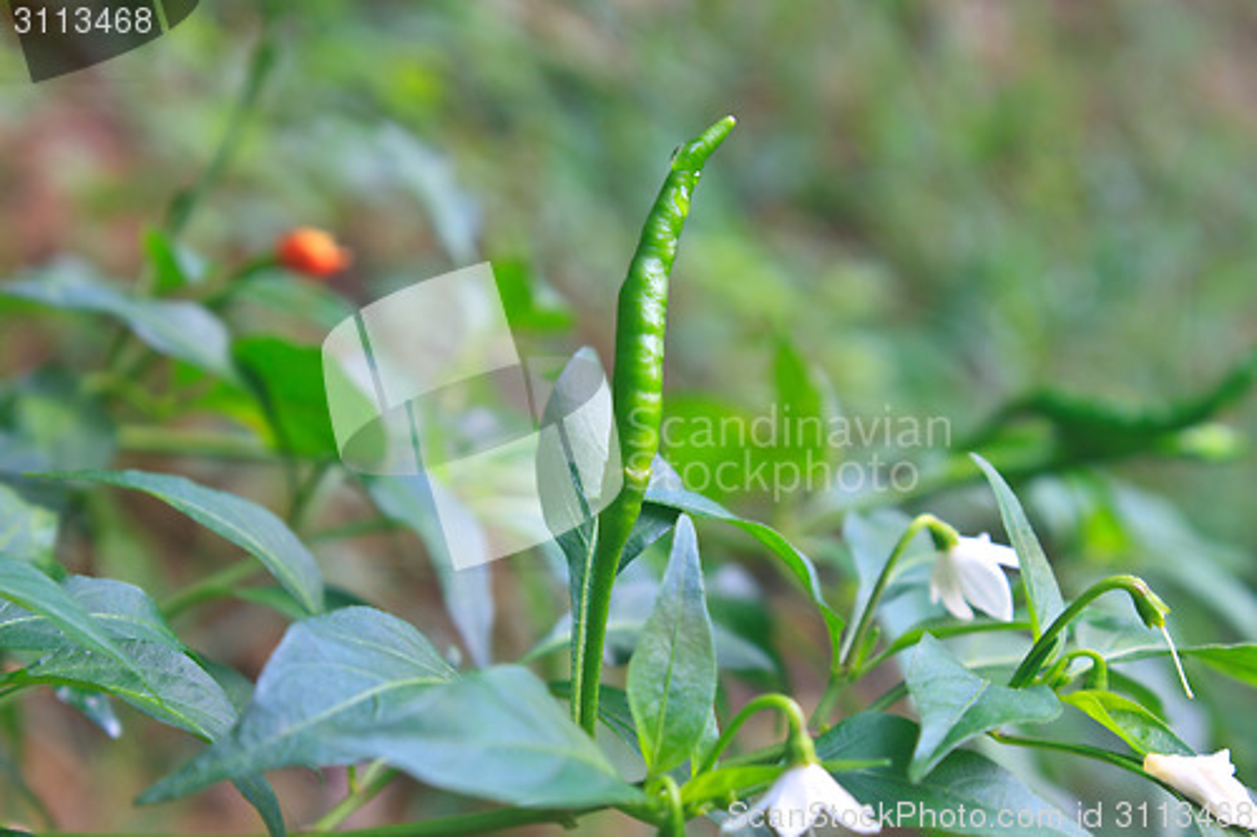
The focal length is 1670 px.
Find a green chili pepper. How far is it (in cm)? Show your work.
Position in the image: (634, 403)
Opposite edges: (579, 720), (690, 142)
Span in pixels = √((690 − 579)² + (720 − 142)²) = 589 px
True span ≈ 8.1 cm
Depth = focal length × true span / span in pixels = 1670 × 8.1 / 589 = 23.0 cm
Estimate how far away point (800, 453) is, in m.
0.392
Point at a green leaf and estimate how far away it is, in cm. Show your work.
Position in the image: (408, 720)
Opposite edges: (257, 700), (639, 795)
Span in pixels = √((639 − 257)² + (795 − 700)²) = 394 px
True span ≈ 4.8 cm
Depth = focal length × true span / span in pixels = 1670 × 4.8 / 394 = 20.3 cm
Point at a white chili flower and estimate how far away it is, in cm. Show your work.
Position in the image: (974, 579)
Opposite edges: (933, 571), (1011, 589)
Span in pixels = √((1011 − 933)² + (589 − 571)²) = 80 px
True span ≈ 1.3 cm
Depth = focal length × true span / span in pixels = 1670 × 1.3 / 80 = 27.1 cm
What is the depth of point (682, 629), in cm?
23.8
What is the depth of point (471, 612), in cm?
30.7
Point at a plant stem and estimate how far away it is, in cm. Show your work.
Position in the image: (871, 612)
Opposite edges: (813, 722), (933, 516)
Span in pixels = √((933 − 813)² + (722 − 516)²) = 238 px
True span ≈ 3.9 cm
Depth = focal length × true span / span in pixels = 1670 × 3.9 / 238 = 27.4 cm
